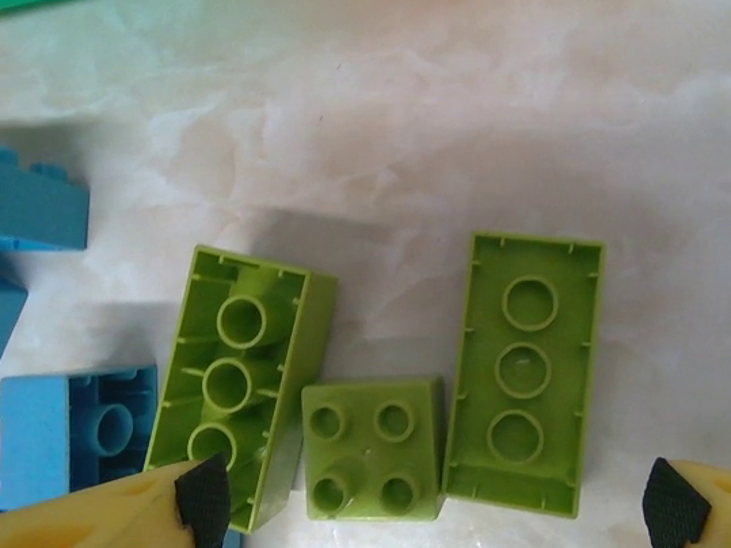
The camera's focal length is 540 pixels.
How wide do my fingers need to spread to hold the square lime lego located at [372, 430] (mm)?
32 mm
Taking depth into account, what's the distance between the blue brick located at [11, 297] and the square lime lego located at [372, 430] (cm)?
12.4 cm
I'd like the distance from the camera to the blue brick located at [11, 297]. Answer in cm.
16.1 cm
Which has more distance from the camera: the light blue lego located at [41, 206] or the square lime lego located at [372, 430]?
The light blue lego
